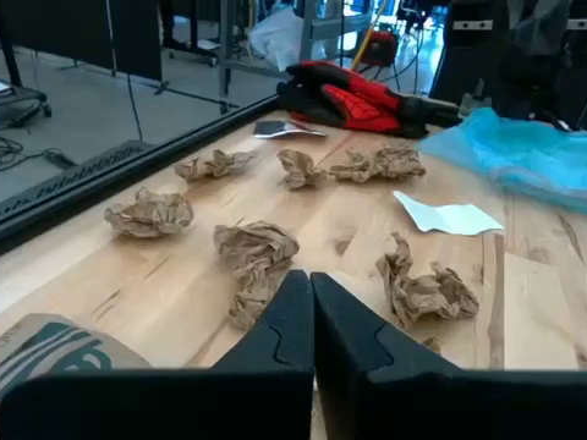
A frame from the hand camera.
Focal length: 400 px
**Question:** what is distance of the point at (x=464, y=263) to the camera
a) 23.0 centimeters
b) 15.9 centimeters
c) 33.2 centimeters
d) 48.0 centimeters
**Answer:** c) 33.2 centimeters

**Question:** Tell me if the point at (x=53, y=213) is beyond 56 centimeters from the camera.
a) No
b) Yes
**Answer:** a) No

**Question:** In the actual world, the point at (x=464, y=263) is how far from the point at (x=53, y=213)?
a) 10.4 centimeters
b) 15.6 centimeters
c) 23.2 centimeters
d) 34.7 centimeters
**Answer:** d) 34.7 centimeters

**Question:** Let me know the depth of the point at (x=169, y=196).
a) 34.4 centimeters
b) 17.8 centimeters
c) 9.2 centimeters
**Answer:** a) 34.4 centimeters

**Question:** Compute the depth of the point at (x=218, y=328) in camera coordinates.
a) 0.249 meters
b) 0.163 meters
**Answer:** a) 0.249 meters

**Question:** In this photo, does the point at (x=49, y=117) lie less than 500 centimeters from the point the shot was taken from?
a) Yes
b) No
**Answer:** a) Yes

